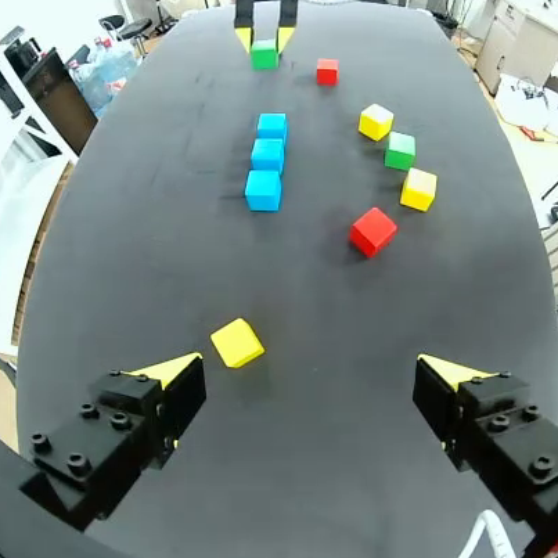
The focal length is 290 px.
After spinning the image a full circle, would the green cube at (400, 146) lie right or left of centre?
Right.
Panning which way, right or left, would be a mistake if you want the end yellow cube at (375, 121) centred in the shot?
Left.
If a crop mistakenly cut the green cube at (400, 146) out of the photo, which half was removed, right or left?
Right.
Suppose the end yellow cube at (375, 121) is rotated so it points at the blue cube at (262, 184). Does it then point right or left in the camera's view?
Left.
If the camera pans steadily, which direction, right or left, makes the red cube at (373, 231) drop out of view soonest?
Left.
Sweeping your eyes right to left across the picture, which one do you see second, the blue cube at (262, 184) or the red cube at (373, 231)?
The blue cube.
